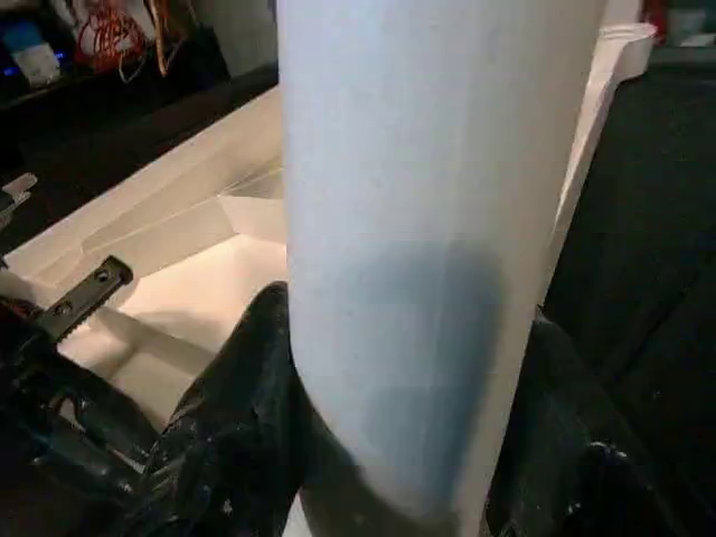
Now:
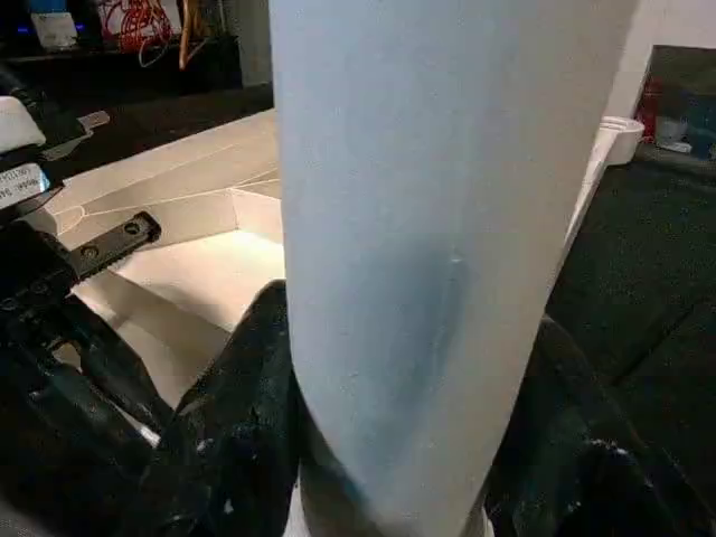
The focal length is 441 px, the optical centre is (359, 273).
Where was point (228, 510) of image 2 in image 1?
on the gripper
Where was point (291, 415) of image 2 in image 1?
on the gripper
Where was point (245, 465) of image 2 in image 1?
on the gripper
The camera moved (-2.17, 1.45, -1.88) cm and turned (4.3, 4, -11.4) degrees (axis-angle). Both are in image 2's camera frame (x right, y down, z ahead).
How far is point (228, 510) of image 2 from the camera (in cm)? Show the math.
Match in image 1: it moves with the camera, so can't triangulate
Estimated depth ≈ 5.2 cm
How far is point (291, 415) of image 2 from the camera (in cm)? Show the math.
Match in image 1: it moves with the camera, so can't triangulate
Estimated depth ≈ 6.9 cm
